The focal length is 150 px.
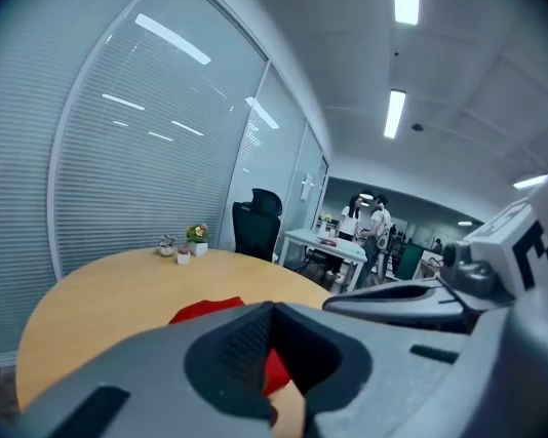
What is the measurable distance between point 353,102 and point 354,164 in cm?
149.0

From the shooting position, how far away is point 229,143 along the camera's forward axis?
3.522ft

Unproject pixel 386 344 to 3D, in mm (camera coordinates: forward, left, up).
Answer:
(41, -43, -47)

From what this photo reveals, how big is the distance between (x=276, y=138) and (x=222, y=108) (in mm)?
747

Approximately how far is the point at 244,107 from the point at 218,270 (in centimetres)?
120.0

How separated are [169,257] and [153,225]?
0.331 meters

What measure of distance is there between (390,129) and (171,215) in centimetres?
326.2

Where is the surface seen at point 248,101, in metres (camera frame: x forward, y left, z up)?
(1.084, 0.202, 0.964)

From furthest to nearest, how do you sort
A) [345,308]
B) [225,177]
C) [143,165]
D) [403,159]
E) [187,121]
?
[403,159] > [225,177] > [187,121] > [143,165] > [345,308]

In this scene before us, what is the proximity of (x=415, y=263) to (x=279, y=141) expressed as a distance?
4.058 metres

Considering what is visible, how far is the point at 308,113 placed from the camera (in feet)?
6.551

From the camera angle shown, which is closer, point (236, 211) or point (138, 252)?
point (138, 252)

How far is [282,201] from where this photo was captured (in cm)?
205.6

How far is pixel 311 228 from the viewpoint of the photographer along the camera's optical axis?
12.433 ft

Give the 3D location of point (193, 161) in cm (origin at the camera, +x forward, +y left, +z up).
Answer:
(88.5, 50.6, 36.7)

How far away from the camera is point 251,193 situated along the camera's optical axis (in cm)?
145.4

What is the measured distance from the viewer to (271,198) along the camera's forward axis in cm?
107.9

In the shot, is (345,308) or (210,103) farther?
(210,103)

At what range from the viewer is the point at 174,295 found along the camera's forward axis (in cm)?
38.1

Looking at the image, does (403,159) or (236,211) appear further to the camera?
(403,159)

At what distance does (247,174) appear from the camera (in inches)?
52.46

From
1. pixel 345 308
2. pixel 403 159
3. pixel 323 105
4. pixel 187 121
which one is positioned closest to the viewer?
pixel 345 308

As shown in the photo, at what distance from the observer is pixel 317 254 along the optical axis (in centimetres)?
239.8
